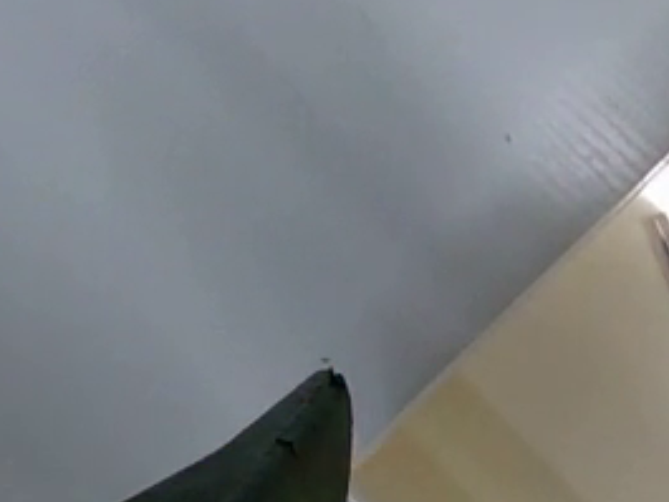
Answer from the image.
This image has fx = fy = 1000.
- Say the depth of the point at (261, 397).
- 14.4 inches
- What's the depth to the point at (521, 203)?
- 13.4 inches
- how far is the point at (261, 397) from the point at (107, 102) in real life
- 4.7 inches
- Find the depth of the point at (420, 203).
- 13.8 inches
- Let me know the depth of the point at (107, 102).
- 14.8 inches
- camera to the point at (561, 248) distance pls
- 13.3 inches
